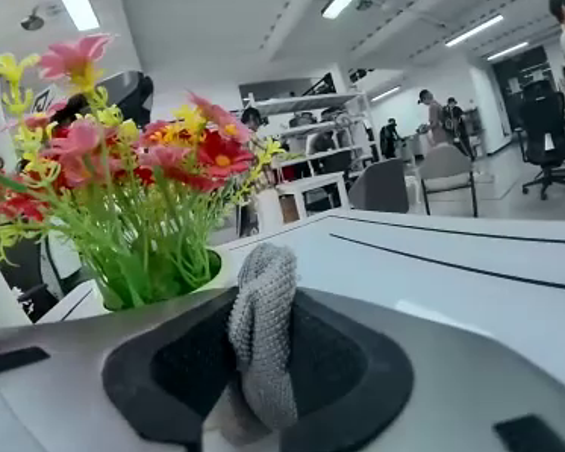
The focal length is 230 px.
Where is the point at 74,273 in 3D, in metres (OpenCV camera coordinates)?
(-2.814, 0.811, 2.503)

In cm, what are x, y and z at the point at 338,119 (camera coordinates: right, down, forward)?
(88.4, -159.4, 318.0)

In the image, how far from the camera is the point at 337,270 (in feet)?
0.903

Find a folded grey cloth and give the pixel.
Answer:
[262, 335]

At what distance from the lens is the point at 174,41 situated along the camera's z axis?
7.114 ft

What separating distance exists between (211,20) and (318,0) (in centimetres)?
140.7

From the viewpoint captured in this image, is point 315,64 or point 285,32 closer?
point 285,32

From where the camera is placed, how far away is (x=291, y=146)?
3435 mm

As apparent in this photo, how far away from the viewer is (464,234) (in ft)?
0.808

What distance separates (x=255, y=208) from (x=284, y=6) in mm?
2560

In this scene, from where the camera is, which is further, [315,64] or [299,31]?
[315,64]

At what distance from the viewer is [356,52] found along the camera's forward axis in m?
3.540

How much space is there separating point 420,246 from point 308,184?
1857 millimetres

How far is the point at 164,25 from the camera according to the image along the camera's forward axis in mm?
1789

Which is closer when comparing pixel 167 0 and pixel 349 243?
pixel 349 243

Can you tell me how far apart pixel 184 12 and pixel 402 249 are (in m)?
3.027

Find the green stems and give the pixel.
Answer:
(146, 263)

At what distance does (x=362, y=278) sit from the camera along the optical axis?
0.243m

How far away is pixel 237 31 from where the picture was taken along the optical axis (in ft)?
7.653
